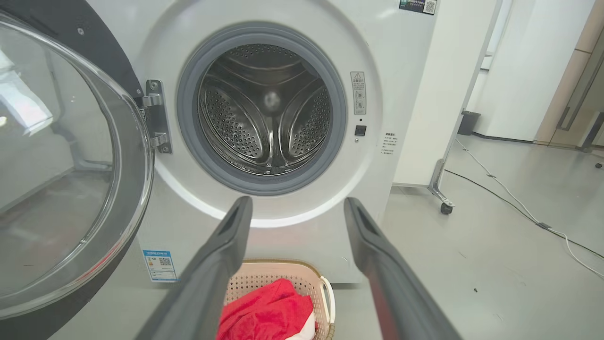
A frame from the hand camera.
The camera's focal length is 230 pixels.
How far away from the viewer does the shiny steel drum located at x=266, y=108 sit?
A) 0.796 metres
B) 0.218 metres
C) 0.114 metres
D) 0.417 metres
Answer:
A) 0.796 metres
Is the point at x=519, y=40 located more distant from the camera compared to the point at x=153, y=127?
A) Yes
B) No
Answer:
A) Yes
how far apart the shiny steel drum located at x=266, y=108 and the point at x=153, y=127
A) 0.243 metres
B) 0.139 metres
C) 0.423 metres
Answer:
C) 0.423 metres
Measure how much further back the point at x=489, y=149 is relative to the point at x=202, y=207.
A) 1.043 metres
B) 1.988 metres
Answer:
B) 1.988 metres
